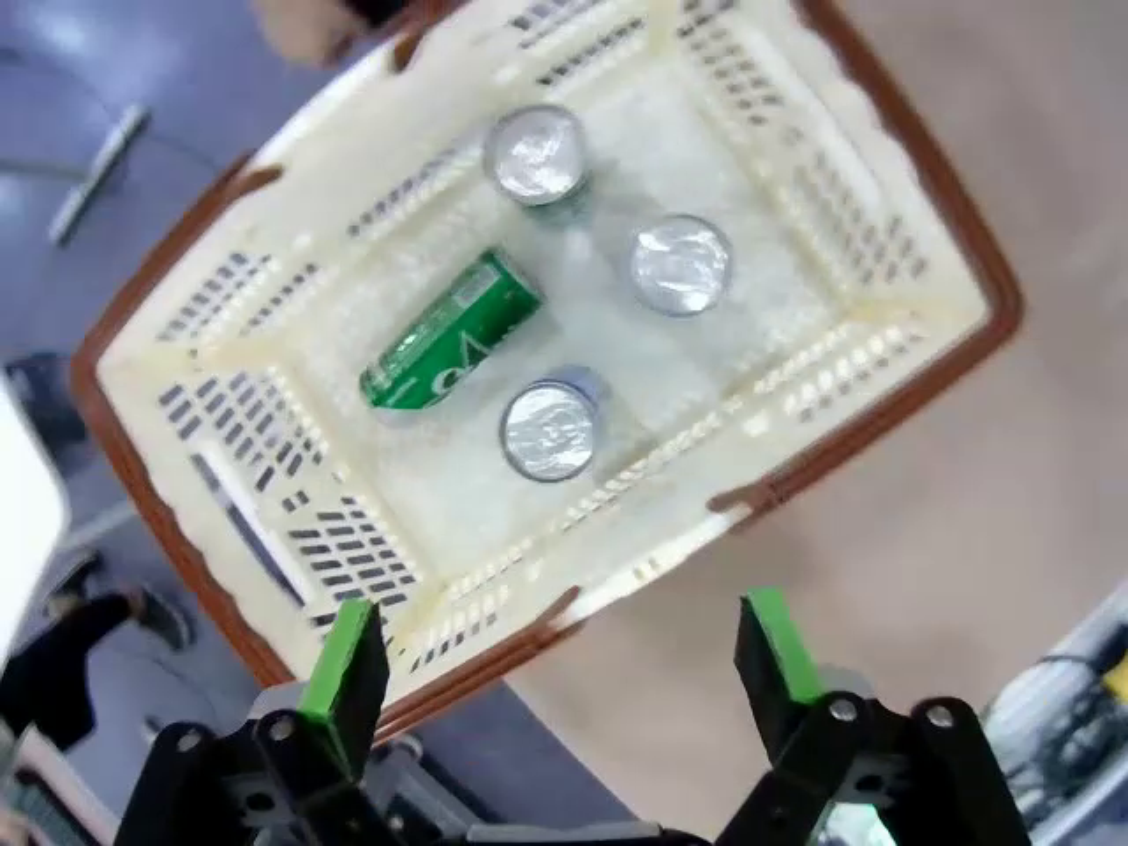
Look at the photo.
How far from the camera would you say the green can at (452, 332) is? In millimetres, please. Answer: 390 millimetres
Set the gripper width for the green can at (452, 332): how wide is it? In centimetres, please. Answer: 4.8 centimetres
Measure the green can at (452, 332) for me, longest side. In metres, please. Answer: 0.123 metres
